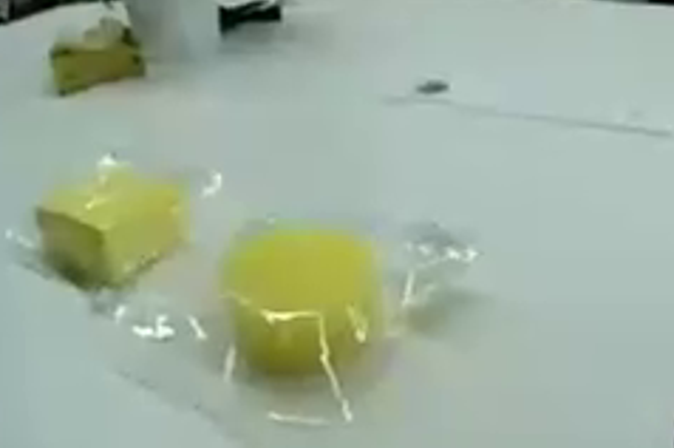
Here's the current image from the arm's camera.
Let me know whether the rounder yellow silicone block near (304, 287) exceeds 3 centimetres in width. Format: JSON
Answer: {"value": true}
Along the viewing direction, how far away is the rounder yellow silicone block near (304, 287) in cm? Format: JSON
Answer: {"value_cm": 26.1}
How much is the distance from the rounder yellow silicone block near (304, 287) to the squarish yellow silicone block near (109, 228) in cm? Format: JSON
Answer: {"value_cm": 13.8}
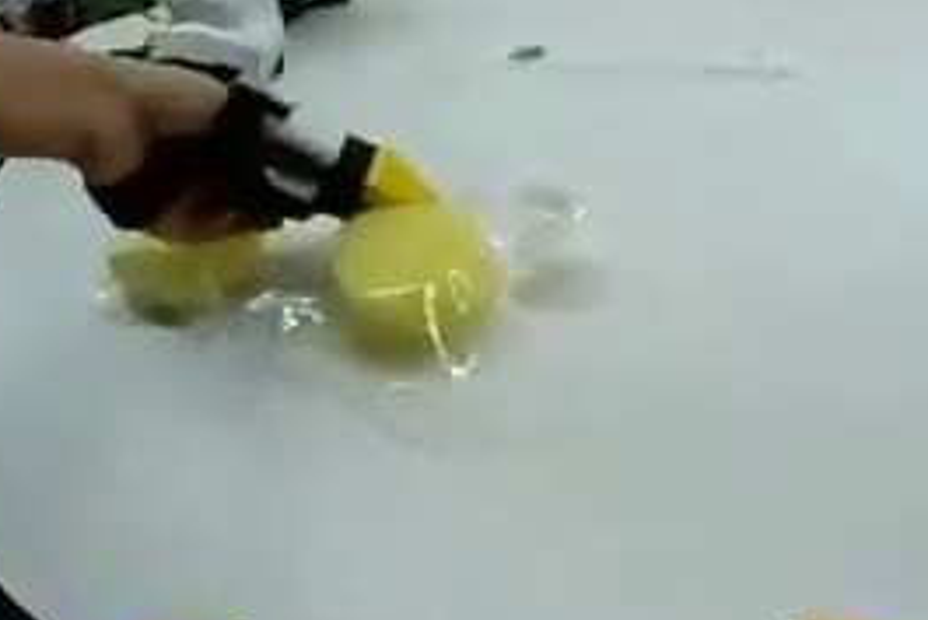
Let me know whether the yellow silicone block near (418, 274) exceeds 17 centimetres in width. Format: JSON
Answer: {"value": false}
Along the viewing direction, how far away is the yellow silicone block near (418, 274) in cm? Format: JSON
Answer: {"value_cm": 33.5}
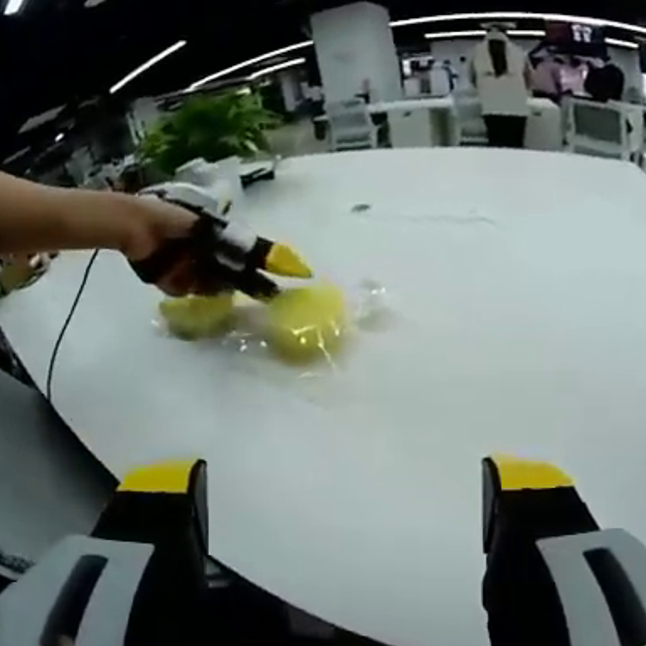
Along the viewing direction, how far away is the plant near (214, 127) in cm? Format: JSON
Answer: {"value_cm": 75.7}
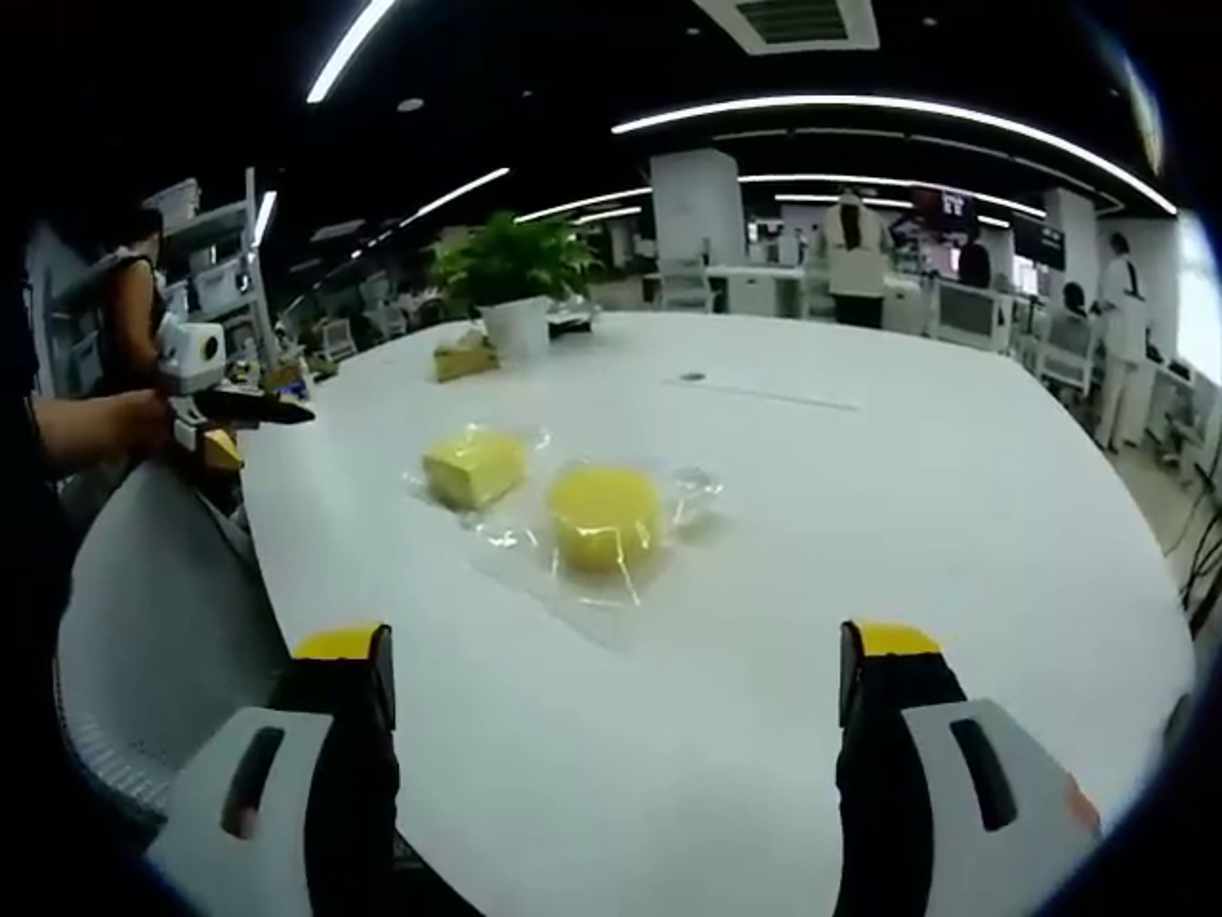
Along the viewing direction, how far away is the rounder yellow silicone block near (604, 511) in cm? Format: JSON
Answer: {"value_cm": 26.1}
